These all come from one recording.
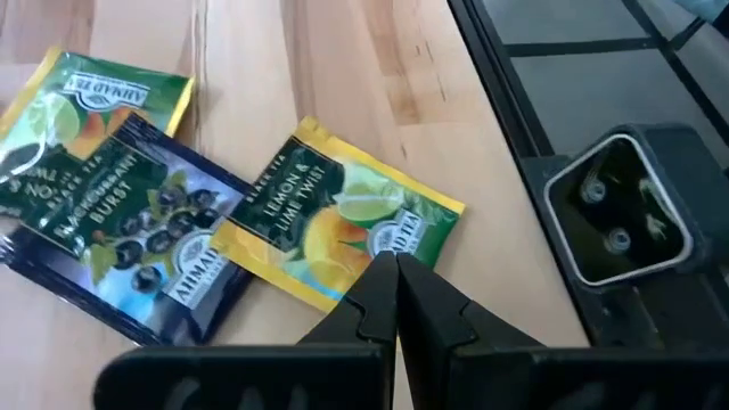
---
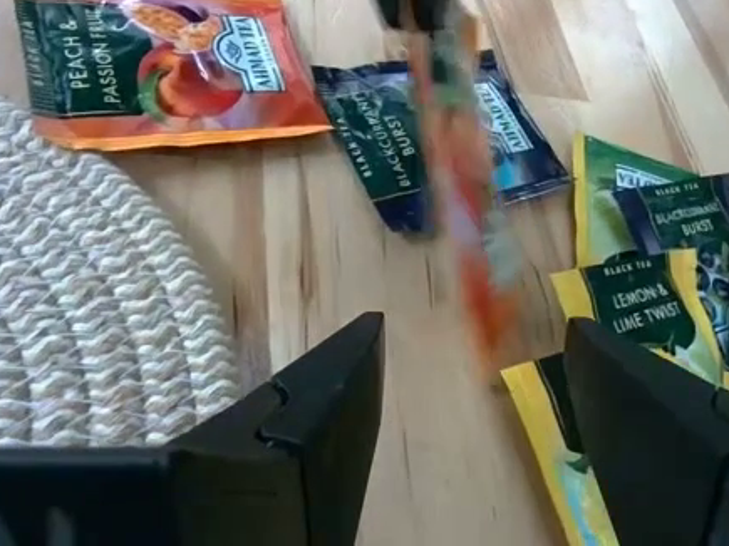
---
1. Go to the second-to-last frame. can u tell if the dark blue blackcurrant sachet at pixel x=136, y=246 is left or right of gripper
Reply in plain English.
The answer is left.
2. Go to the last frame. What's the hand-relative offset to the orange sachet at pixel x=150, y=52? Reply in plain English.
The move is 3.7in left, 2.2in up and 2.7in forward.
